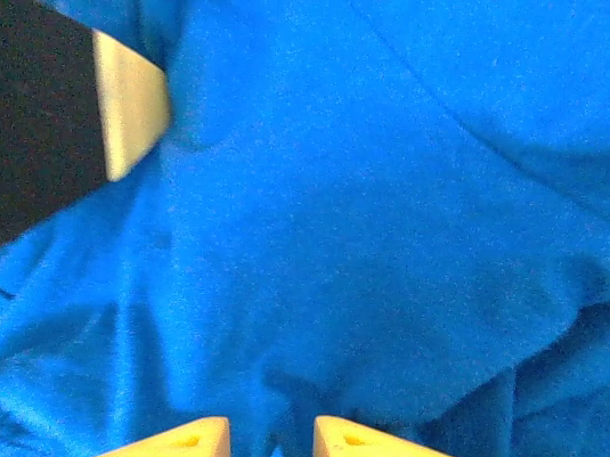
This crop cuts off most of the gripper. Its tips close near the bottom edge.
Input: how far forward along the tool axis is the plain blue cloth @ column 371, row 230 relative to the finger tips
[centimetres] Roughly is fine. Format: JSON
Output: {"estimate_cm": 3}
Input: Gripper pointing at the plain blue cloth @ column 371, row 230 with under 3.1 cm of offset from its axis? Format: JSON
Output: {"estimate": false}
